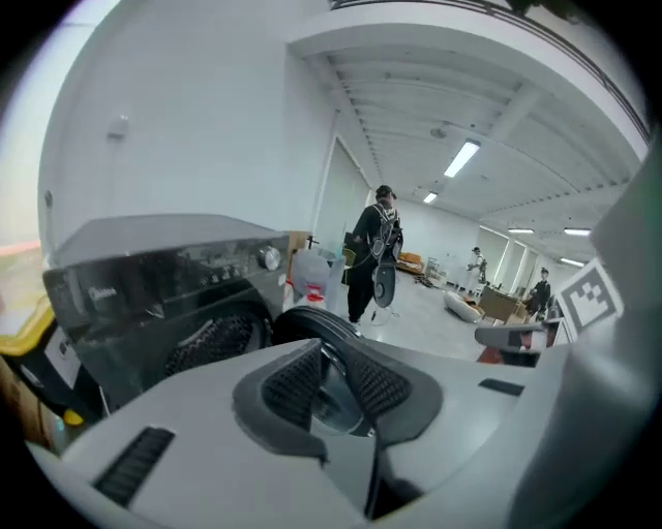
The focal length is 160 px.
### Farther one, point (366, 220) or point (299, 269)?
point (299, 269)

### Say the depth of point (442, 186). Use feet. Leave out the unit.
10.8

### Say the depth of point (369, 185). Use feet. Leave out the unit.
15.0

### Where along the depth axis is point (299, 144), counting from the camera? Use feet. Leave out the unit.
4.3

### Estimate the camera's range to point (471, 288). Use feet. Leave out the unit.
14.3

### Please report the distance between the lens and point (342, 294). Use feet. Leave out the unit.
8.9

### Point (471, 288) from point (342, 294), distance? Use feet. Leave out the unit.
16.4

